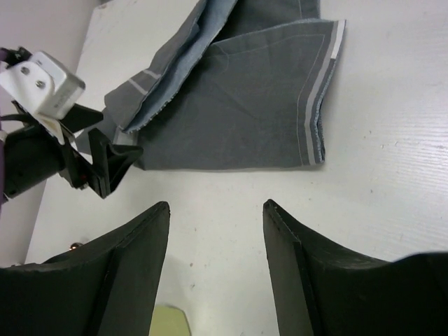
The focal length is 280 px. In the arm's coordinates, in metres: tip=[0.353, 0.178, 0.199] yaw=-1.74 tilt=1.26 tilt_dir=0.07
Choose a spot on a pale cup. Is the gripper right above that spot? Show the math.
Pale cup: at (165, 324)
Spot straight below the gripper: (318, 228)
Offset right in the picture: about -0.182 m
Offset up in the picture: about -0.102 m
Picture right, in the arm's axes = (cos(yaw), sin(yaw)) = (cos(-1.74), sin(-1.74)) = (-0.168, -0.986)
Picture up, in the arm's axes = (-sin(yaw), cos(yaw)) = (0.986, -0.168)
Move = offset right * picture right + offset up * picture up = -0.182 * (-0.168, -0.986) + (-0.102) * (0.986, -0.168) = (-0.070, 0.197) m
New position = tip + move = (0.353, 0.178) + (-0.070, 0.197) = (0.283, 0.375) m
Distance to move = sqrt((-0.070)^2 + 0.197^2) = 0.209 m
Lined up (within 0.02 m)? 0.209 >= 0.02, so no
